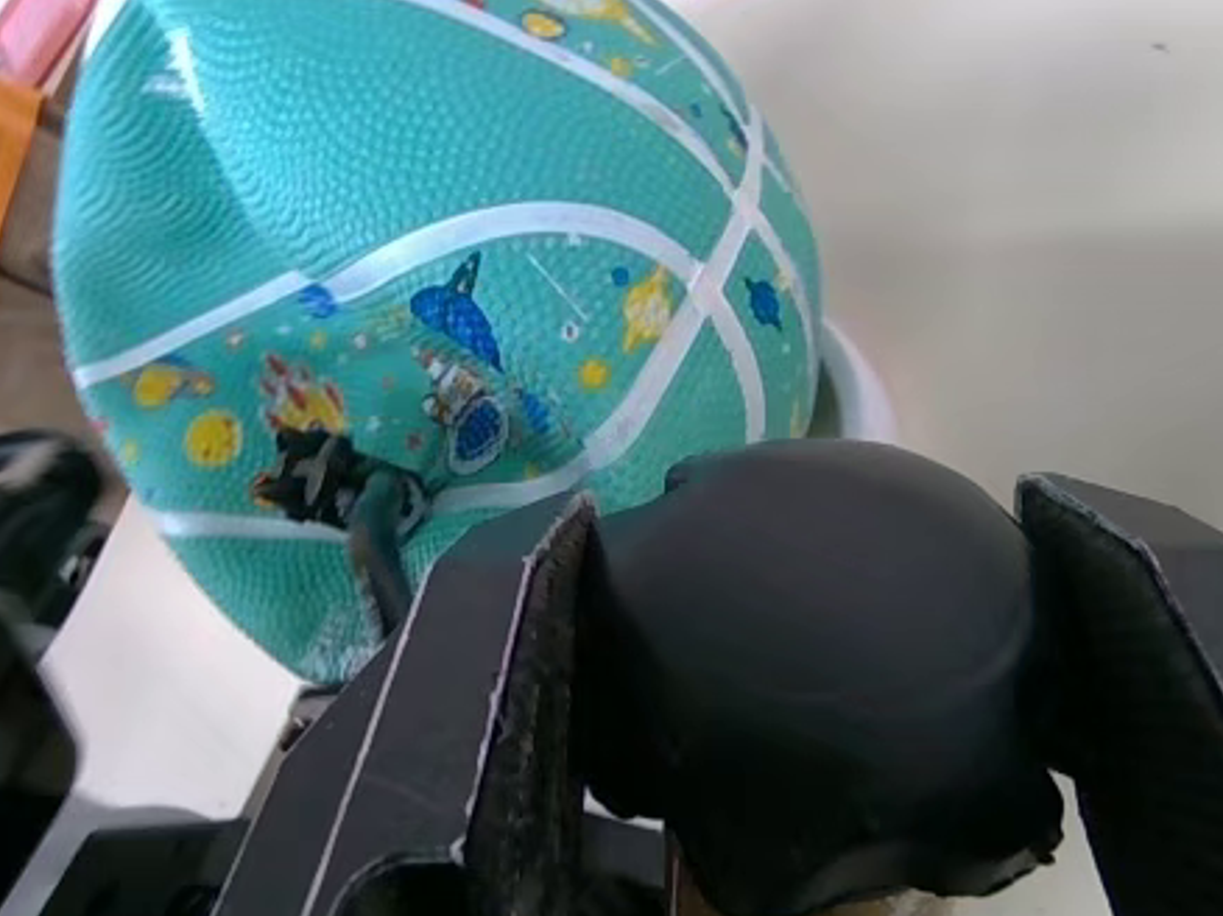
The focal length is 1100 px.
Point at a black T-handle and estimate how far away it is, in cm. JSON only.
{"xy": [816, 626], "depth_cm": 7.8}
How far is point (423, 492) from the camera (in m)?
0.20
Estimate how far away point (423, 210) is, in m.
0.17
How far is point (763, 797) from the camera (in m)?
0.07
